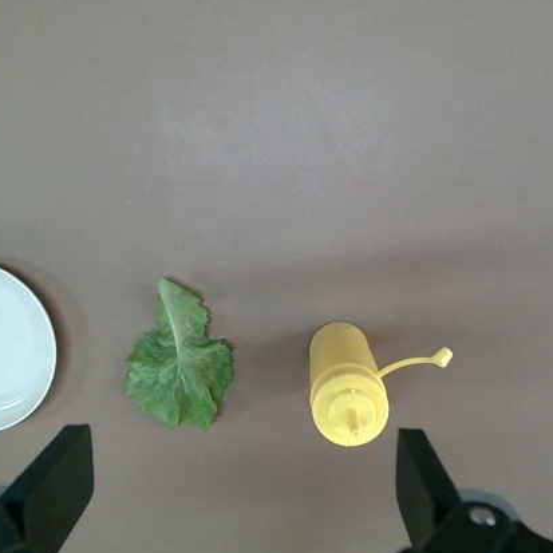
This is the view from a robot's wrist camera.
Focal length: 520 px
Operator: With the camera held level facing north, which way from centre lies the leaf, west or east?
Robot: West
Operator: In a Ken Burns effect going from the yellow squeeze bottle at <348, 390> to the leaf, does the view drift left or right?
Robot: Left
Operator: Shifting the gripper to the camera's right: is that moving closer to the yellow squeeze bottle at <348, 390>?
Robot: Yes
